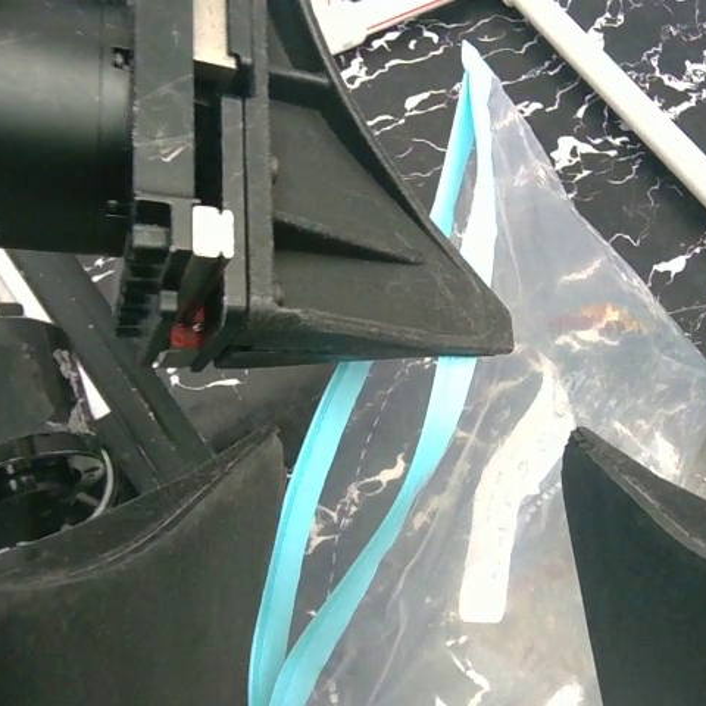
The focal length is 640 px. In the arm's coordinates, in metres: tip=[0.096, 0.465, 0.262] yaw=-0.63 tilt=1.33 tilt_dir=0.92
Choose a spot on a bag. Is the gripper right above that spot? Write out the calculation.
Bag: at (421, 589)
Going straight down, the gripper lands at: (381, 577)
Error right in the image ≈ 0.022 m
Error up in the image ≈ -0.006 m
Image right, in the arm's axes = (cos(yaw), sin(yaw)) = (cos(-0.63), sin(-0.63)) = (0.808, -0.589)
Image up, in the arm's axes = (-sin(yaw), cos(yaw)) = (0.589, 0.808)
Move = error right · image right + error up · image up = 0.022 · (0.808, -0.589) + (-0.006) · (0.589, 0.808) = (0.014, -0.018) m
Target = tip + move = (0.096, 0.465) + (0.014, -0.018) = (0.110, 0.447) m
Distance to move = √(0.014² + (-0.018)²) = 0.023 m
Lined up (within 0.02 m)? 0.023 ≥ 0.02, so no
